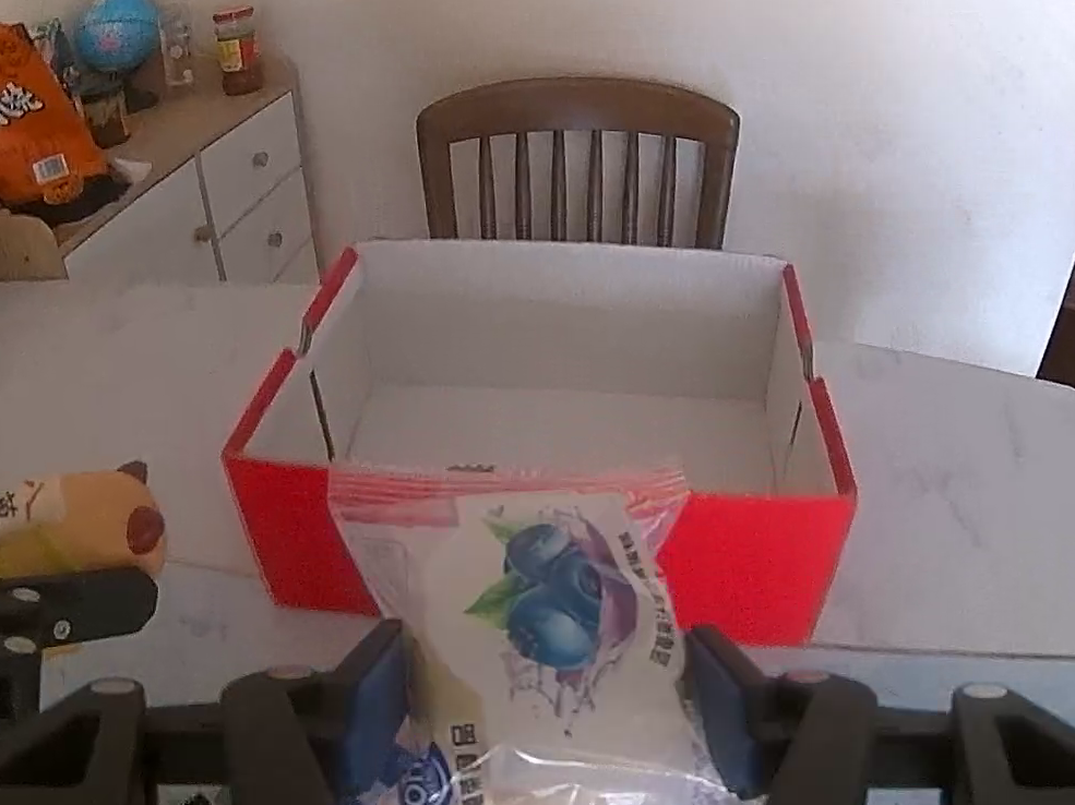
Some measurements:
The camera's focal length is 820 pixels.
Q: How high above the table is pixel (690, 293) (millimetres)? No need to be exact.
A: Its height is 80 mm.
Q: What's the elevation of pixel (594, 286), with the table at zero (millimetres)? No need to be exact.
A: Its height is 81 mm.
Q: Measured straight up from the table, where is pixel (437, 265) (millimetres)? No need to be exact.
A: Its height is 92 mm.
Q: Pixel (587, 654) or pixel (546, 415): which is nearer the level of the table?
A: It's pixel (546, 415).
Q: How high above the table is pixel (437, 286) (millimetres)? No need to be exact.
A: Its height is 78 mm.
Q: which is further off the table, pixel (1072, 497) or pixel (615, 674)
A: Pixel (615, 674) is higher.
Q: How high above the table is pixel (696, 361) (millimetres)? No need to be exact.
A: Its height is 30 mm.
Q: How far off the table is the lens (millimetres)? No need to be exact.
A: The camera is at 335 mm.
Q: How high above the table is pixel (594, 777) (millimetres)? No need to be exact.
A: It's 220 mm up.
